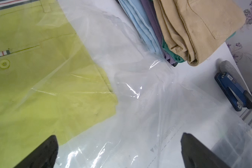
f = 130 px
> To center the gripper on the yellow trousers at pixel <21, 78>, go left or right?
left
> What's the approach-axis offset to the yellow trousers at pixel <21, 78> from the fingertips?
approx. 13.0 centimeters
